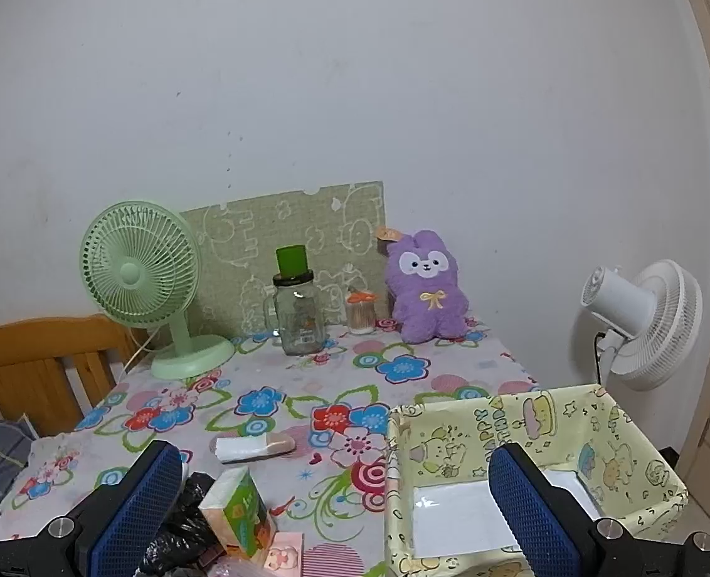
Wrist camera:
Input: Measure the straight-line distance from the black plastic bag at (187,528) to point (509,77). [inches]
Output: 36.5
Input: Measure the straight-line distance from the white roll at (246,447) to the white fan at (644,322). [inches]
Output: 30.2
Input: Measure the straight-line distance from the yellow paper-lined box at (463,516) to the tissue pack at (240,510). [inches]
Output: 7.3
Input: Measure the straight-line distance from point (110,429) to point (522,341). [inches]
Output: 33.9
Input: Measure the straight-line distance from point (419,506) to point (433,260). [inches]
Output: 19.0
Input: Measure the straight-line distance from point (67,420) to point (81,386). [inches]
Output: 5.3
